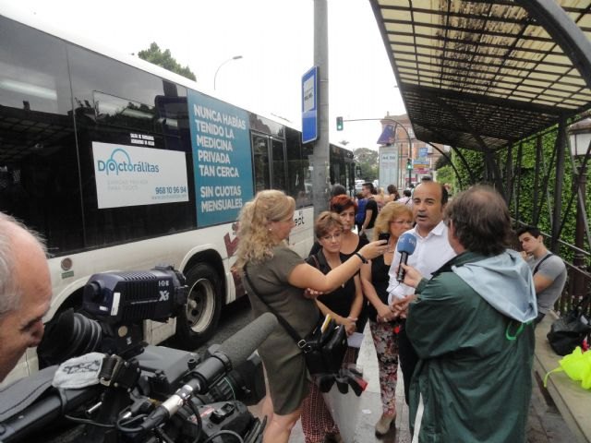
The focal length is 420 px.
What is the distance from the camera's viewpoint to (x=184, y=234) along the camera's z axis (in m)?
4.89

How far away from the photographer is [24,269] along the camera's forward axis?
865 millimetres

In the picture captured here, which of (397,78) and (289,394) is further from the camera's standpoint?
(397,78)

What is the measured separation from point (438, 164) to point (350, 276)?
2900 centimetres

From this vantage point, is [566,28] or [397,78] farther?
[397,78]

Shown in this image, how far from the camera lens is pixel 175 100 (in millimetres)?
4891

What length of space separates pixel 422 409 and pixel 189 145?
4011mm

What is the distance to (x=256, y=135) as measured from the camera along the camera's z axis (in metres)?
6.68

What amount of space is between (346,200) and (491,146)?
662cm

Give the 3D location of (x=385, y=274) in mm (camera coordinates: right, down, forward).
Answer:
(671, 396, 3109)

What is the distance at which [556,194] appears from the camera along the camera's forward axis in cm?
417

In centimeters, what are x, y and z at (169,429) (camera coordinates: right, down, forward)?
(-31, 50, 101)

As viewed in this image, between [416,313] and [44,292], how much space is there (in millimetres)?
1409

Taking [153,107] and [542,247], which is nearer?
[542,247]

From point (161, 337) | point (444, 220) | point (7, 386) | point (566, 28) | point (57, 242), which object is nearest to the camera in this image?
point (7, 386)

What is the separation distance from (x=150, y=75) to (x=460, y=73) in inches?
131

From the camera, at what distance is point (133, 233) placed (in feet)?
13.5

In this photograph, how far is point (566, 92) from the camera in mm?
4066

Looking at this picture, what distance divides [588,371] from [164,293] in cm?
284

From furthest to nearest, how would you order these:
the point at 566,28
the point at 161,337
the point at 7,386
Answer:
the point at 161,337 → the point at 566,28 → the point at 7,386

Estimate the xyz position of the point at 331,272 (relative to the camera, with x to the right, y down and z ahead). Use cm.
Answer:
(20, 29, 235)

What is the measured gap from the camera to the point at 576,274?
15.1 ft

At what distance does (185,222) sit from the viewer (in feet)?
16.1
